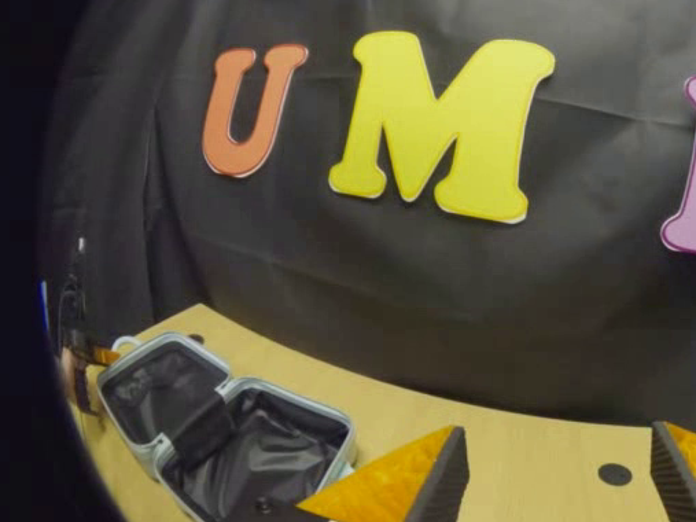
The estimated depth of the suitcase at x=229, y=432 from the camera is 23.6 inches.
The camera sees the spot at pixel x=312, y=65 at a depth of 30.2 inches.
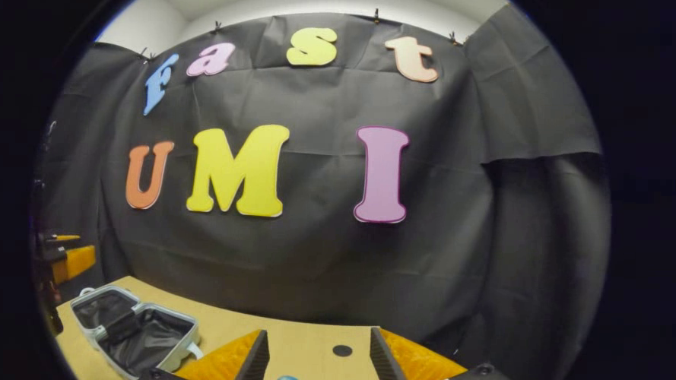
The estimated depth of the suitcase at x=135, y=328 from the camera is 13.6 inches.
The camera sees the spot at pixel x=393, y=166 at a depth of 26.8 inches.
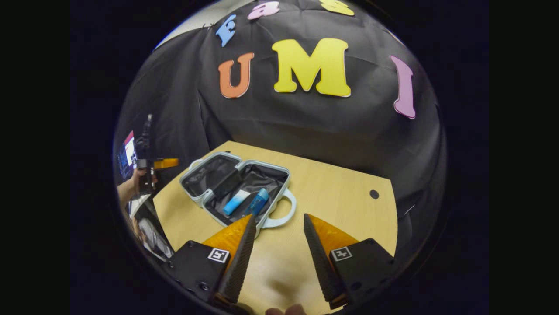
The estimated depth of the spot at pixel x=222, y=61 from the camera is 23.8 inches.
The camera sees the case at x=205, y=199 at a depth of 16.6 inches.
